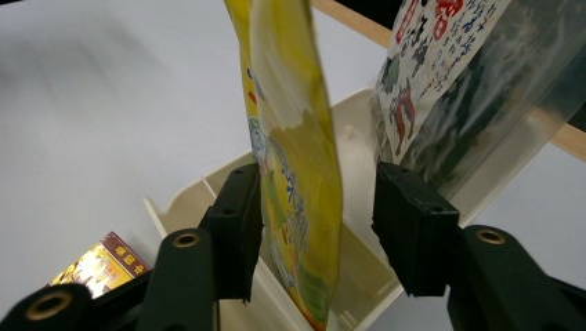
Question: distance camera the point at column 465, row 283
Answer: 6.6 centimeters.

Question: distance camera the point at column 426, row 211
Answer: 7.1 centimeters.

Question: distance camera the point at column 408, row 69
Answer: 17.4 centimeters.

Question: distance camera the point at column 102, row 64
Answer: 39.3 centimeters.

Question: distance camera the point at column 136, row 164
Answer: 29.3 centimeters.

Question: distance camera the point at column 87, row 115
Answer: 33.5 centimeters.

